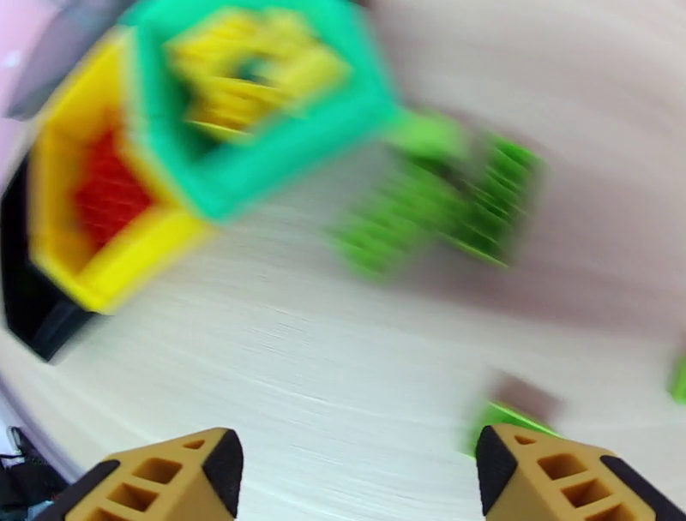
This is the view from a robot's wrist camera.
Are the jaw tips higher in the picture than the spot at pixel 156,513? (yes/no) yes
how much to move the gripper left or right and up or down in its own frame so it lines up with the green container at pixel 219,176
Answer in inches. left by 2.9 in, up by 1.9 in
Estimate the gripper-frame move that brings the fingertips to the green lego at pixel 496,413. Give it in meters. right by 0.070 m, down by 0.053 m, forward by 0.052 m
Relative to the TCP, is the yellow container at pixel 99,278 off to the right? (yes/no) no
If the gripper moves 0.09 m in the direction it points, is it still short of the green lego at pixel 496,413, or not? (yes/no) no
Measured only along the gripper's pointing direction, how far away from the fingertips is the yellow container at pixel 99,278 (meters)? 0.115 m
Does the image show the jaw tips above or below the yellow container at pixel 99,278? below
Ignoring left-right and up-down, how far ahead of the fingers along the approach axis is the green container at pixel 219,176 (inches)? 4.8 in
